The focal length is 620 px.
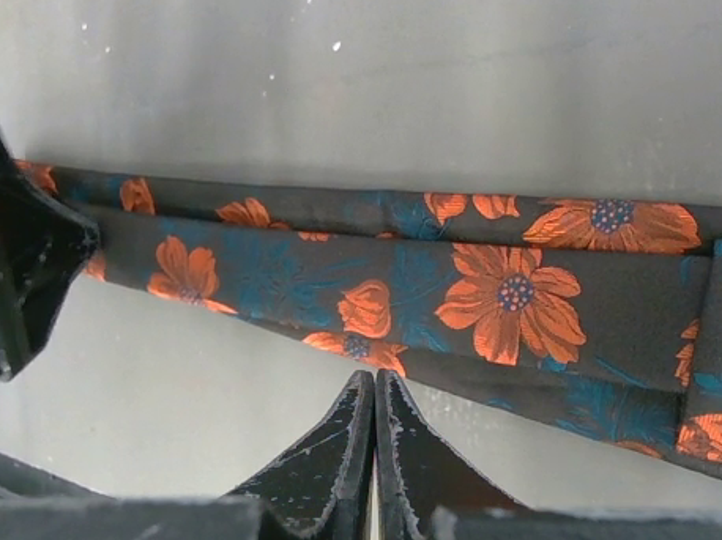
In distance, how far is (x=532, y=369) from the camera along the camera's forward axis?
0.544 feet

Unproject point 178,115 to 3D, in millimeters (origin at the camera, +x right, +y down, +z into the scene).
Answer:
(-73, -62, 257)

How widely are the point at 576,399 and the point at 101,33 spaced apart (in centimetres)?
25.5

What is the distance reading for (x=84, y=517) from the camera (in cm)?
3.3

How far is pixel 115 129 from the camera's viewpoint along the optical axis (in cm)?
28.2

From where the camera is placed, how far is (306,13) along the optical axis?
0.215m

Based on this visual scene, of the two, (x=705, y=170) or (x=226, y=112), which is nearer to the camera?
(x=705, y=170)

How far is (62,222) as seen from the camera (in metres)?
0.242

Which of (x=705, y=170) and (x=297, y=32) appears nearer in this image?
(x=705, y=170)

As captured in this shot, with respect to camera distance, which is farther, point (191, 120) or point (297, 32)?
point (191, 120)

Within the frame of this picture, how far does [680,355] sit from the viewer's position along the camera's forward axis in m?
0.138

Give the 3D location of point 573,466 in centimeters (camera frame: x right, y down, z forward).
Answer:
(5.9, 5.5, 16.8)

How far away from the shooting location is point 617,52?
156mm

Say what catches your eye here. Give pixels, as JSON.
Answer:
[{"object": "tie", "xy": [517, 295]}]

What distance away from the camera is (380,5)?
19.7cm

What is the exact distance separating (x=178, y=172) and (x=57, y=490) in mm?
200

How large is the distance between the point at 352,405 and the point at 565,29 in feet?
0.380

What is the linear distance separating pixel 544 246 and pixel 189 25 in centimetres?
17.1
